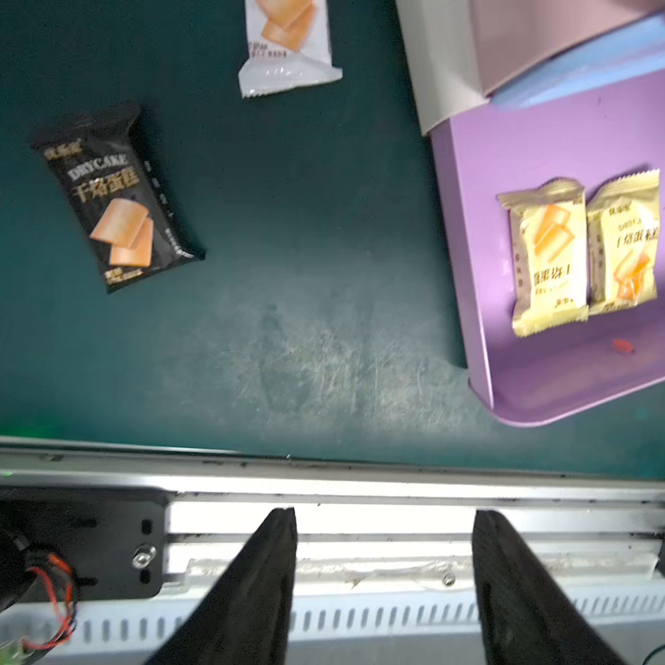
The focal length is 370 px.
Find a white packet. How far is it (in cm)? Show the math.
Location: (290, 61)
Endpoints: (248, 48), (328, 33)
Span in the image = √((328 - 248)² + (48 - 33)²) = 81 px
Real span ≈ 4.2 cm
Distance from the camera = focal length × real span / span in the image = 370 × 4.2 / 81 = 19.2 cm
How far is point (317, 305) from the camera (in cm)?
23.1
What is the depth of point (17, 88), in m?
0.182
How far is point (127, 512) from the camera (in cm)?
22.4
